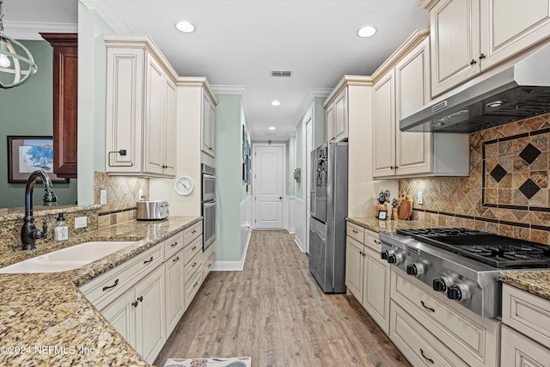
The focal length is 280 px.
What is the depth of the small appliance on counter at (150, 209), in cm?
271.7
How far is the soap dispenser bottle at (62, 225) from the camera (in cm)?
171.3
